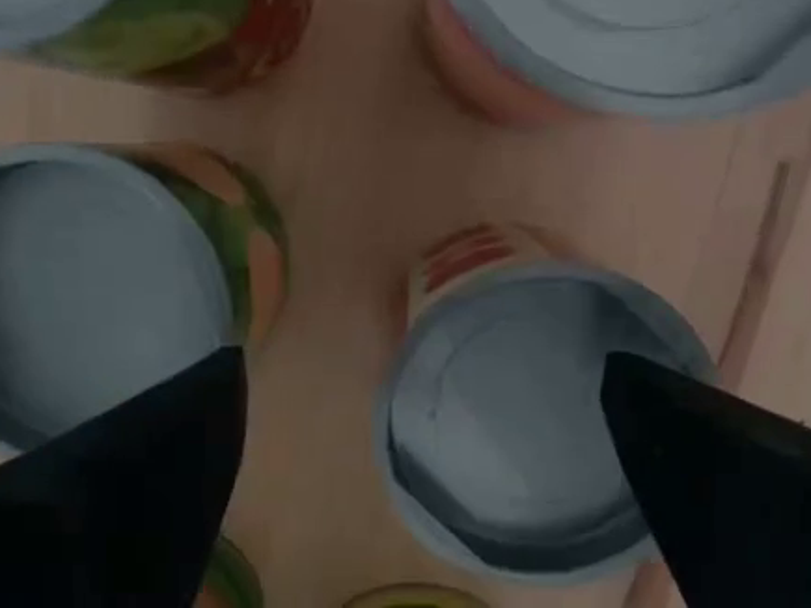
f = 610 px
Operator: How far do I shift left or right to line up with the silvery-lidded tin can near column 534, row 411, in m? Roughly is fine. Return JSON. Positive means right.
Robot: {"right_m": 0.02}
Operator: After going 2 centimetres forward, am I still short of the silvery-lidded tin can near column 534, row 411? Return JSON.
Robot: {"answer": false}
